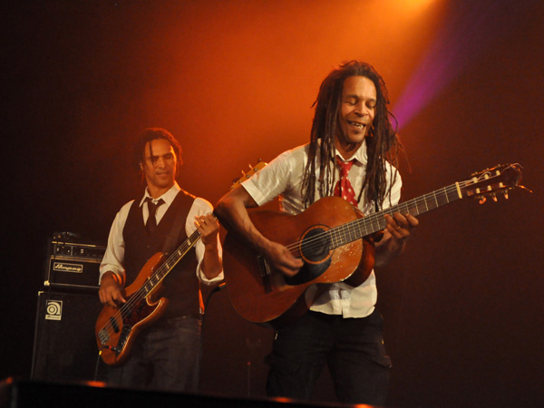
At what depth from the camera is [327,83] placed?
3.41 metres

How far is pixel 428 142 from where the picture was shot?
4.90m

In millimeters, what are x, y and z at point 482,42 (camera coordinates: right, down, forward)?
(1713, -1315, 4832)

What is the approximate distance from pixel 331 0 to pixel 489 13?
137cm

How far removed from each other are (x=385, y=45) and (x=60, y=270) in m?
3.29

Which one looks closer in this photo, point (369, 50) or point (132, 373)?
point (132, 373)

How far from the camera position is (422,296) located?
482cm

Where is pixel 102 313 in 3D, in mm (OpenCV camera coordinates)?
(-1259, 809, 4402)

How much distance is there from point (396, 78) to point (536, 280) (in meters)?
2.00

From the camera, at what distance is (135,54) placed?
5.49 m

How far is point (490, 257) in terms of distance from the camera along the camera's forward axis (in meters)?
4.68

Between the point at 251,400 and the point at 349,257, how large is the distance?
2.07 metres

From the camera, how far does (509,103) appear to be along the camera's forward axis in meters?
4.72

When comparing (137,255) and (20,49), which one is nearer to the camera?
(137,255)

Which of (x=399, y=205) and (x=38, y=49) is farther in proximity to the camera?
(x=38, y=49)

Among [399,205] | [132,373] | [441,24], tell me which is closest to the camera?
[399,205]

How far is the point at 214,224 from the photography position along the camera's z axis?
168 inches

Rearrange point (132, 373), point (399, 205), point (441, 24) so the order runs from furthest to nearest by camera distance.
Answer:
point (441, 24), point (132, 373), point (399, 205)

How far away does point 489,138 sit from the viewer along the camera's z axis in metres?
4.73

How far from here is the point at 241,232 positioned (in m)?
3.17

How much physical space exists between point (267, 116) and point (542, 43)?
91.6 inches

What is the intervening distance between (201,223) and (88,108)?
197 centimetres

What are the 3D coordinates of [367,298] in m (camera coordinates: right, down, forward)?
(0.48, 0.47, 2.96)
